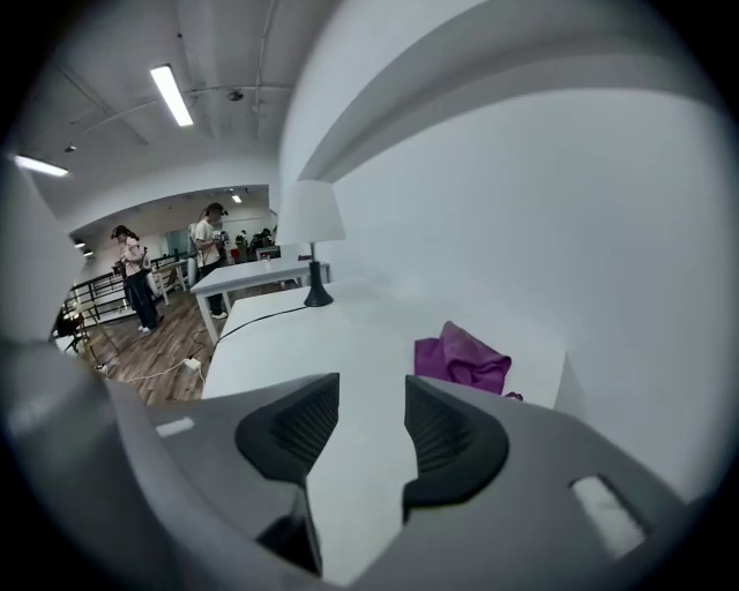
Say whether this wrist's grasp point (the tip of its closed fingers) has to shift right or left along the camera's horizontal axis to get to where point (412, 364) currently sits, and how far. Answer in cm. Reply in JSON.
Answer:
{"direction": "right", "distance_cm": 7.4}

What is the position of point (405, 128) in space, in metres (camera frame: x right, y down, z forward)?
(0.112, -0.552, 0.464)

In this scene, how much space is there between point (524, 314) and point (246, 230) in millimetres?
4974

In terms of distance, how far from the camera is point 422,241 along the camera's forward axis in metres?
0.520

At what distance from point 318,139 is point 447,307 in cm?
104.9

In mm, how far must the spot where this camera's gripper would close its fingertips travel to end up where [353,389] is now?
156

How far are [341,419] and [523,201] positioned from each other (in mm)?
483

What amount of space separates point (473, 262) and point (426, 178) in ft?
0.938

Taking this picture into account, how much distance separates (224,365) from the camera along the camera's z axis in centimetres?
25.5

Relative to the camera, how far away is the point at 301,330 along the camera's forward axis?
1.268ft

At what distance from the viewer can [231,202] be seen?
10.594ft

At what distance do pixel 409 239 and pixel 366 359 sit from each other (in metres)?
0.419

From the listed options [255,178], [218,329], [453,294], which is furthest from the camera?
[255,178]

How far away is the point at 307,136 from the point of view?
91.1cm

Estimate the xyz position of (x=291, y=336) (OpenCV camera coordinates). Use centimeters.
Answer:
(-18.3, 10.4, 36.3)

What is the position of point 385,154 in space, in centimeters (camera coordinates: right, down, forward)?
(4.7, -52.9, 57.7)

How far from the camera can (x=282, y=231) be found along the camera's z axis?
41.8 centimetres

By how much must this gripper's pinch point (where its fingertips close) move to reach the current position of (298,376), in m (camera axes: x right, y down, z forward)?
(-0.113, 0.087, 0.145)

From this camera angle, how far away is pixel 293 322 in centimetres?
42.5

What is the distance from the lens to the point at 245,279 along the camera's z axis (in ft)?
3.291

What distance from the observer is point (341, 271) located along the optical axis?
44.63 inches

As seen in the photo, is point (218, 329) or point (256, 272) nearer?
point (256, 272)

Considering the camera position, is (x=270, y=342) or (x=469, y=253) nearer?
(x=270, y=342)

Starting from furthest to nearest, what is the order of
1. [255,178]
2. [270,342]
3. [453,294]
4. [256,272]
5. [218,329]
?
[255,178]
[218,329]
[256,272]
[453,294]
[270,342]

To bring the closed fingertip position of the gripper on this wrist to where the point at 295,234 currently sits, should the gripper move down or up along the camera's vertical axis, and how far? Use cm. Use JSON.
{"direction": "up", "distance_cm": 19.2}

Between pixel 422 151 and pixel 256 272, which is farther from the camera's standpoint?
pixel 256 272
